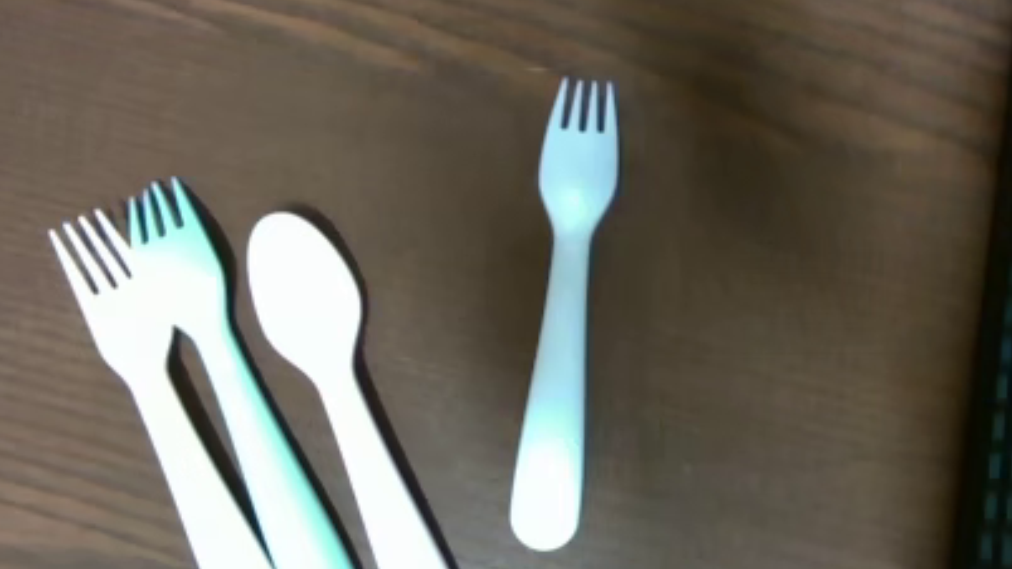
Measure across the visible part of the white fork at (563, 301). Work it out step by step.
True size ≈ 16.0 cm
Opposite edges: (536, 550), (588, 84)
Apparent size = √((588 − 536)² + (550 − 84)²) = 469 px
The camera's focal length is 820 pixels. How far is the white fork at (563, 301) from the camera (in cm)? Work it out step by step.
Distance = focal length × true size / apparent size = 820 × 16.0 / 469 = 28.0 cm
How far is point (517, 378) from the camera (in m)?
0.273
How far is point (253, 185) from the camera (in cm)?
28.1
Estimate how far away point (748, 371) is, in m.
0.275
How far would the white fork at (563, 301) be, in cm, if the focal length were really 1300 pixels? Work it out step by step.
Distance = focal length × true size / apparent size = 1300 × 16.0 / 469 = 44.3 cm
